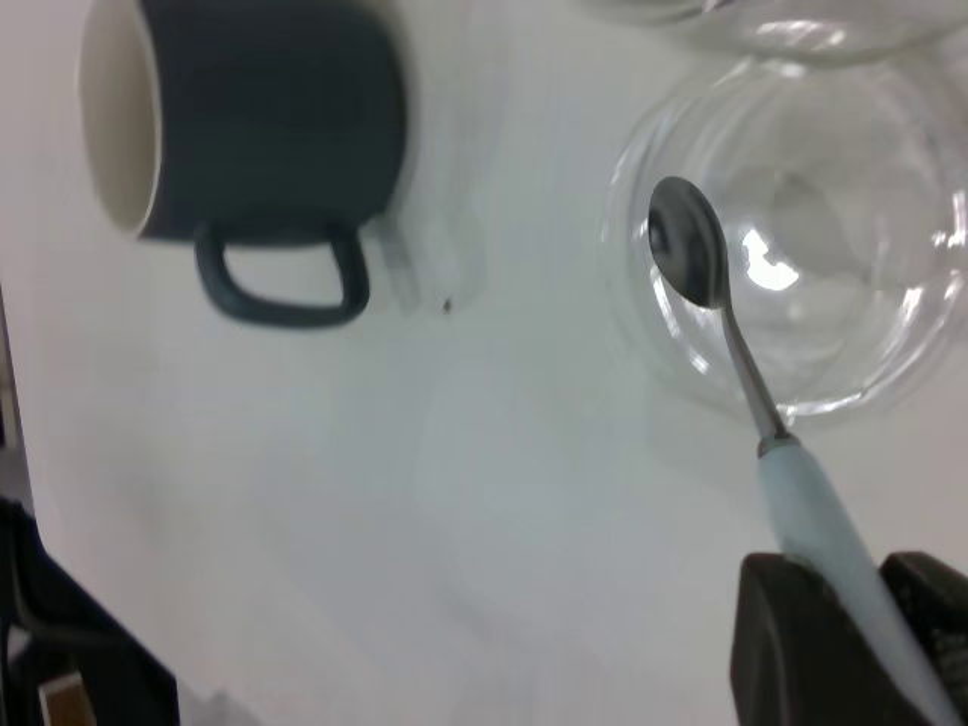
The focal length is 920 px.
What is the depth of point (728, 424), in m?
0.239
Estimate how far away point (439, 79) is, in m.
0.310
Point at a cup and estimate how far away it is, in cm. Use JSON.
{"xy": [244, 121], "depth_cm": 28.2}
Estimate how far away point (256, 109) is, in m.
0.284
